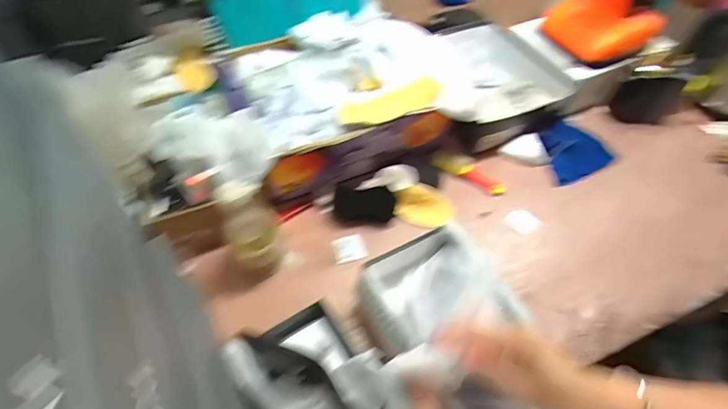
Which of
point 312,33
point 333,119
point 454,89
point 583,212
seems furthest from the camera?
point 454,89

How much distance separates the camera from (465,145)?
34.03 inches

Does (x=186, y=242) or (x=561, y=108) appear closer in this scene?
(x=186, y=242)

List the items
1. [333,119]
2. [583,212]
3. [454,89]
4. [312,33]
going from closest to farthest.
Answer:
[333,119]
[583,212]
[312,33]
[454,89]

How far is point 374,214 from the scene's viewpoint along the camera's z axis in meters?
0.771

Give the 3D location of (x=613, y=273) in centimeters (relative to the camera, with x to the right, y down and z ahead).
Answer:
(43.9, 12.2, 72.5)

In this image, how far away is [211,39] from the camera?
0.797m

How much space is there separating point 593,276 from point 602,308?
0.060m

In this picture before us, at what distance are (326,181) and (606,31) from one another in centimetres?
74.3

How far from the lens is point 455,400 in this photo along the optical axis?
36.8 cm

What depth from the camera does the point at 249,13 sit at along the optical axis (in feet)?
2.879

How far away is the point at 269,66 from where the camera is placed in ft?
2.734

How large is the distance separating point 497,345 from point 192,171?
52.8 cm

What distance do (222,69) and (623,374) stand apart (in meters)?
0.809

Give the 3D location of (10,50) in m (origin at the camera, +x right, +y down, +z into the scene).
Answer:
(-0.656, -0.286, 0.765)

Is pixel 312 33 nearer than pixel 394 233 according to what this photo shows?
No

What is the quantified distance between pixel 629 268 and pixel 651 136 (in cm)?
39.4

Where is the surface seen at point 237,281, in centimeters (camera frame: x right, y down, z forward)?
(-21.5, 13.1, 70.0)

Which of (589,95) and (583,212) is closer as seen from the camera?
(583,212)

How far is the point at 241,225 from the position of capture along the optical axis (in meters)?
0.665

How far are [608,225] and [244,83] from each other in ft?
2.504

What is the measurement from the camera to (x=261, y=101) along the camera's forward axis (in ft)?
2.478

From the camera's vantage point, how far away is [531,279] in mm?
717
